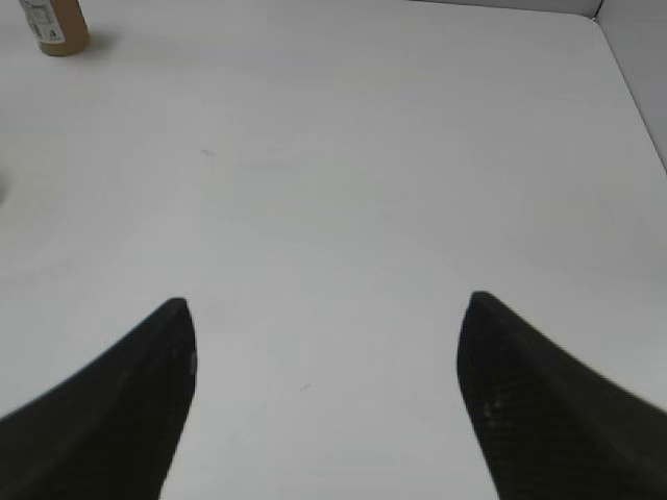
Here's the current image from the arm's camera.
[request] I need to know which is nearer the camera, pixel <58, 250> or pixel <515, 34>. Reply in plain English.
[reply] Pixel <58, 250> is the nearer one.
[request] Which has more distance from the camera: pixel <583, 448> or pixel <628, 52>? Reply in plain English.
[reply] It's pixel <628, 52>.
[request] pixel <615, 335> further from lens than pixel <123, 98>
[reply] No.
